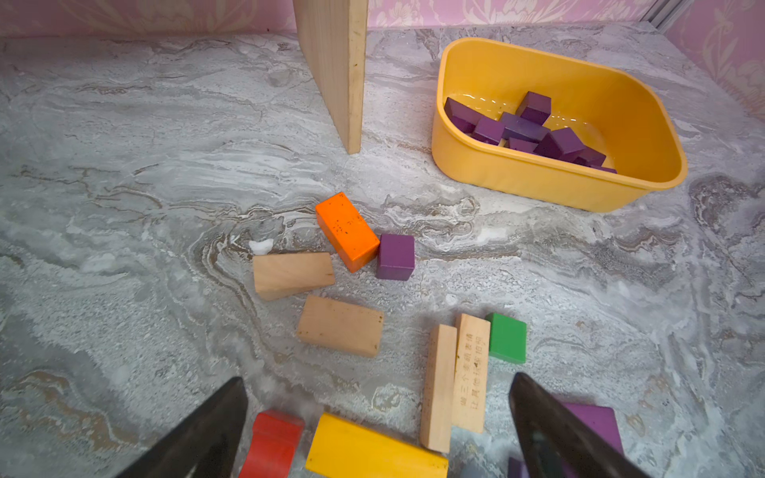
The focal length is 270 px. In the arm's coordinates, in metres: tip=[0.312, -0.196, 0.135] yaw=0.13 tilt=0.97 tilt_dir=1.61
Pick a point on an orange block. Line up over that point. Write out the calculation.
Orange block: at (354, 239)
Spot straight below the gripper: (358, 387)
Gap right in the image ≈ -0.009 m
Gap up in the image ≈ 0.102 m
Image right, in the arm's axes = (cos(yaw), sin(yaw)) = (cos(0.13), sin(0.13)) = (0.992, 0.130)
Image up, in the arm's axes = (-sin(yaw), cos(yaw)) = (-0.130, 0.992)
Move = gap right × image right + gap up × image up = -0.009 × (0.992, 0.130) + 0.102 × (-0.130, 0.992) = (-0.022, 0.100) m
New position = tip + move = (0.312, -0.196) + (-0.022, 0.100) = (0.290, -0.096) m
Distance to move = √((-0.022)² + 0.100²) = 0.102 m
Already lined up (within 0.02 m)? 0.102 ≥ 0.02, so no
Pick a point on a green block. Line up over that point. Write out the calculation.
Green block: at (508, 329)
Spot straight below the gripper: (358, 387)
Gap right in the image ≈ 0.120 m
Gap up in the image ≈ 0.039 m
Image right, in the arm's axes = (cos(yaw), sin(yaw)) = (cos(0.13), sin(0.13)) = (0.992, 0.130)
Image up, in the arm's axes = (-sin(yaw), cos(yaw)) = (-0.130, 0.992)
Move = gap right × image right + gap up × image up = 0.120 × (0.992, 0.130) + 0.039 × (-0.130, 0.992) = (0.114, 0.054) m
New position = tip + move = (0.312, -0.196) + (0.114, 0.054) = (0.426, -0.142) m
Distance to move = √(0.114² + 0.054²) = 0.126 m
Already lined up (within 0.02 m)? 0.126 ≥ 0.02, so no
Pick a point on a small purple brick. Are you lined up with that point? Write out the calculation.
Small purple brick: at (561, 145)
Spot straight below the gripper: (358, 387)
Gap right in the image ≈ 0.197 m
Gap up in the image ≈ 0.203 m
Image right, in the arm's axes = (cos(yaw), sin(yaw)) = (cos(0.13), sin(0.13)) = (0.992, 0.130)
Image up, in the arm's axes = (-sin(yaw), cos(yaw)) = (-0.130, 0.992)
Move = gap right × image right + gap up × image up = 0.197 × (0.992, 0.130) + 0.203 × (-0.130, 0.992) = (0.169, 0.227) m
New position = tip + move = (0.312, -0.196) + (0.169, 0.227) = (0.481, 0.031) m
Distance to move = √(0.169² + 0.227²) = 0.283 m
Lined up (within 0.02 m)? 0.283 ≥ 0.02, so no
